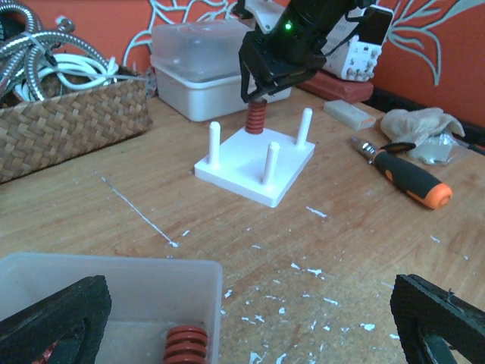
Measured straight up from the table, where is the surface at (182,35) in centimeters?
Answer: Relative to the table, the height of the surface at (182,35) is 13.4 cm.
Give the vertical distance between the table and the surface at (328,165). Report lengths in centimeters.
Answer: Measured up from the table, the surface at (328,165) is at 0.0 cm.
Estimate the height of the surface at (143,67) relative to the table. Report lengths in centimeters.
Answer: The surface at (143,67) is 4.5 cm above the table.
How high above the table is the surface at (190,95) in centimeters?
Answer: Measured up from the table, the surface at (190,95) is at 5.0 cm.
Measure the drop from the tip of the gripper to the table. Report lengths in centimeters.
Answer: To bring its tips level with the table, the hand must descend 15.6 cm.
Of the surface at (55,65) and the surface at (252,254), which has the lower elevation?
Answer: The one that's lower is the surface at (252,254).
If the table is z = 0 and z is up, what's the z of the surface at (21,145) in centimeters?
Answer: Relative to the table, the height of the surface at (21,145) is 4.6 cm.
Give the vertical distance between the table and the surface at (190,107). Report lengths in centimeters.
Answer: Measured up from the table, the surface at (190,107) is at 2.9 cm.
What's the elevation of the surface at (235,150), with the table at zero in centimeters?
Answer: Measured up from the table, the surface at (235,150) is at 1.5 cm.
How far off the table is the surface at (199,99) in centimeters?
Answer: Relative to the table, the height of the surface at (199,99) is 4.6 cm.
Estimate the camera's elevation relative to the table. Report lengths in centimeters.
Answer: The lens's height over the table is 24.1 cm.
